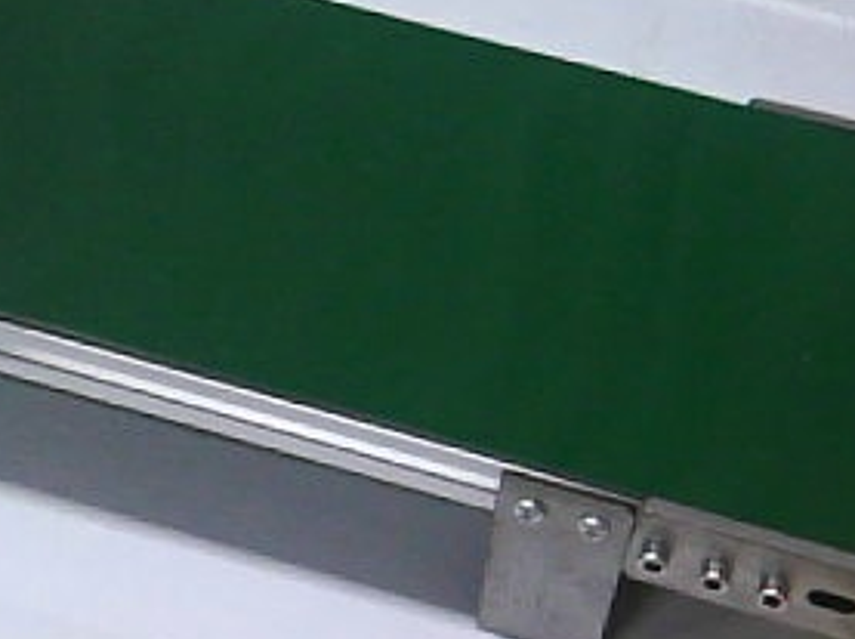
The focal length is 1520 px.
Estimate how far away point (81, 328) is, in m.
0.37
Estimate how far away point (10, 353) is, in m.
0.37
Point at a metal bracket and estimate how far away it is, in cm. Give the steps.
Location: (560, 541)
Edge pixels: (492, 550), (618, 581)
Apparent span = √((618 − 492)² + (581 − 550)²) = 130 px
True span ≈ 3.2 cm
Depth = focal length × true span / apparent span = 1520 × 3.2 / 130 = 37.4 cm
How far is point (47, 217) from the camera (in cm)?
39.3
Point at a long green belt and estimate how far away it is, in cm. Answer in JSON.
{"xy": [442, 263], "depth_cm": 39.3}
